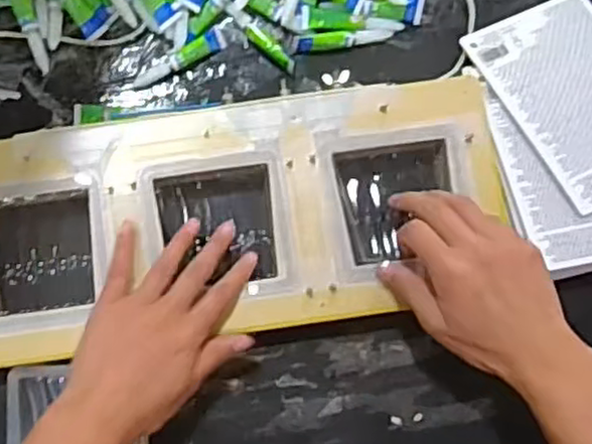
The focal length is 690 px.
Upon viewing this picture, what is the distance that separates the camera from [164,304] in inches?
18.52

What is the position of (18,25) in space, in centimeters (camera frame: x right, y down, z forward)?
(-22.4, -15.9, 53.7)

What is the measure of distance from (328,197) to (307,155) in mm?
36

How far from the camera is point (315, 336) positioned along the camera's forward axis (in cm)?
54.7

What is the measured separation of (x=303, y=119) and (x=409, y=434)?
0.257 m

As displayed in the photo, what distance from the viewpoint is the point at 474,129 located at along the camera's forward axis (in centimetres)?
54.1

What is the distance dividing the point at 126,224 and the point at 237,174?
0.092 meters

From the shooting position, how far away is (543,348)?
0.443 meters

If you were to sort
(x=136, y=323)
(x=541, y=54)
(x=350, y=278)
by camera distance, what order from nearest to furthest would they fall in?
(x=136, y=323) < (x=350, y=278) < (x=541, y=54)

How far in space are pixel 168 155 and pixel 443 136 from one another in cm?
20.8

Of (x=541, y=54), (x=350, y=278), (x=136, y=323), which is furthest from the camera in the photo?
(x=541, y=54)

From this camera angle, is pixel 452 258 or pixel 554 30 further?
pixel 554 30

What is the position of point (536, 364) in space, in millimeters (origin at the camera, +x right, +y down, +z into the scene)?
(144, 87, 440)

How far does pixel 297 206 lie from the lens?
1.703 feet

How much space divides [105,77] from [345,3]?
20.3cm

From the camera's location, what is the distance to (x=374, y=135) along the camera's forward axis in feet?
1.752

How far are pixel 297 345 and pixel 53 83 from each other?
288 millimetres

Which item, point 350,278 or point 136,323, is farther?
point 350,278

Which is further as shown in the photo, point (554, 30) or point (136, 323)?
point (554, 30)

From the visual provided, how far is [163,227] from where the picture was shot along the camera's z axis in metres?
0.504

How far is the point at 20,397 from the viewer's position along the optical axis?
0.493 meters

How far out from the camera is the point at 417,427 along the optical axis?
1.791 feet

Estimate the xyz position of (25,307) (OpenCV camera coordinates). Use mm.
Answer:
(-199, 63, 490)
